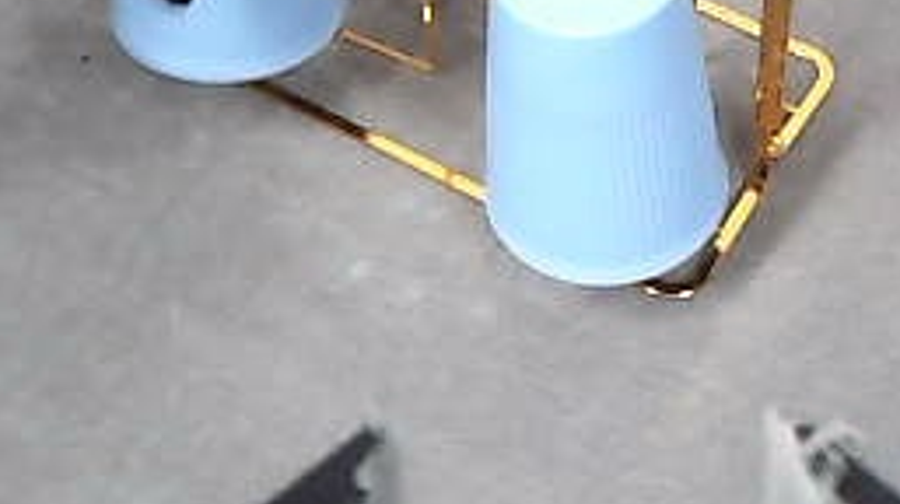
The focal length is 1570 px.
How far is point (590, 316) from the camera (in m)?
0.550
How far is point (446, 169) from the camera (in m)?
0.584
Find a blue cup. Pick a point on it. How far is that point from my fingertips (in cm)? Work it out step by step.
Where the fingertips would meet: pixel (607, 467), depth ≈ 13.4 cm
Blue cup: pixel (607, 169), depth ≈ 47.7 cm
Forward = object depth - fingertip depth = 47.7 - 13.4 = 34.3 cm
Right of the fingertips ≈ 0.0 cm
Down from the fingertips ≈ -2.4 cm
Distance = √(forward² + right² + down²) = √(34.3² + 0.0² + (-2.4)²) = 34.4 cm
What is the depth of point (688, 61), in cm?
47.0
